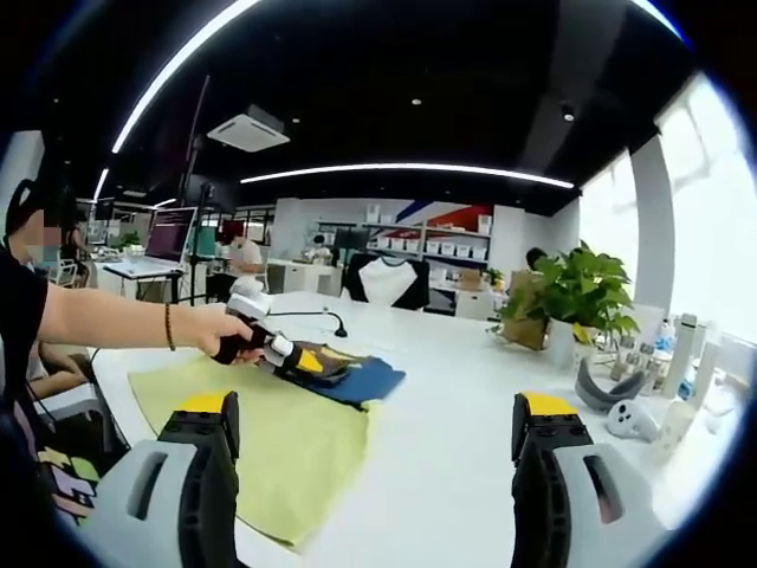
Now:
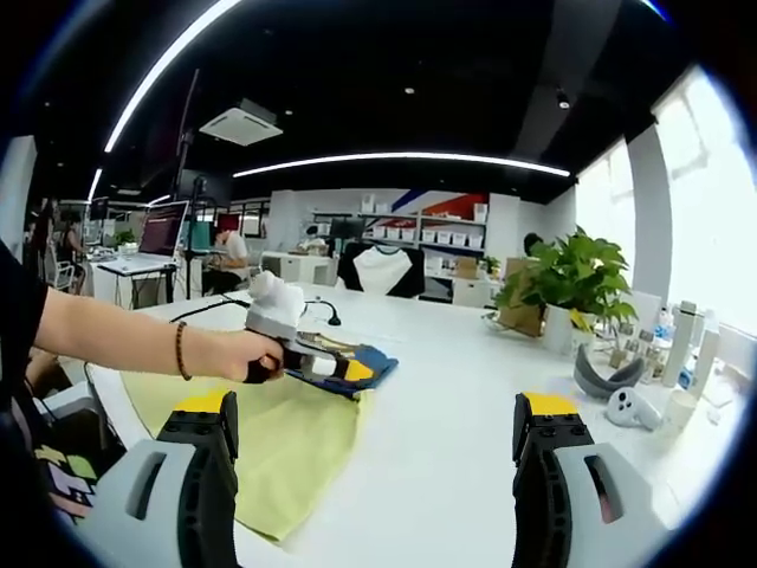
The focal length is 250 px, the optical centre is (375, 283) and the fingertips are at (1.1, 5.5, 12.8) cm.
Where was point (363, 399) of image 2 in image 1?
[372, 409]
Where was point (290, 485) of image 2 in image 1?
[303, 491]
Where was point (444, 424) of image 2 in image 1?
[449, 434]
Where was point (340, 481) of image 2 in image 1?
[350, 488]
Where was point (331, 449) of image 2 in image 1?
[341, 457]
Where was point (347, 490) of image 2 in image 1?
[357, 496]
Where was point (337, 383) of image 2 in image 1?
[345, 394]
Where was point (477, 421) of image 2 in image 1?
[481, 432]
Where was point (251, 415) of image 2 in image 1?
[258, 423]
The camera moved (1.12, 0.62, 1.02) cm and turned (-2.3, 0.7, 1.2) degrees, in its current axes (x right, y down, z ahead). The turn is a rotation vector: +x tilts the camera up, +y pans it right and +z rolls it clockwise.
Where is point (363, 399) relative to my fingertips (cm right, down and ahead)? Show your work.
In image 1: (372, 409)
Lens distortion: small
With the camera's turn undone = (372, 409) rotated by (2.3, -0.7, -1.2) degrees = (372, 397)
Shift in x = 372 - 363 = 9 px, too small to triangulate
Depth ≈ 31.8 cm
Right of the camera ≈ -1.6 cm
Down from the camera ≈ 16.0 cm
Offset = (right, down, depth) - fingertips = (-1.6, 16.0, 31.8) - (1.1, 5.5, 12.8) = (-2.7, 10.5, 19.0) cm
Between the fingers? no
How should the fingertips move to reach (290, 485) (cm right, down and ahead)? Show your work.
In image 1: (303, 491)
Lens distortion: too large to triangulate
Depth ≈ 16.4 cm
Right of the camera ≈ -7.8 cm
Down from the camera ≈ 18.7 cm
Offset = (right, down, depth) - fingertips = (-7.8, 18.7, 16.4) - (1.1, 5.5, 12.8) = (-8.9, 13.2, 3.6) cm
Between the fingers? no
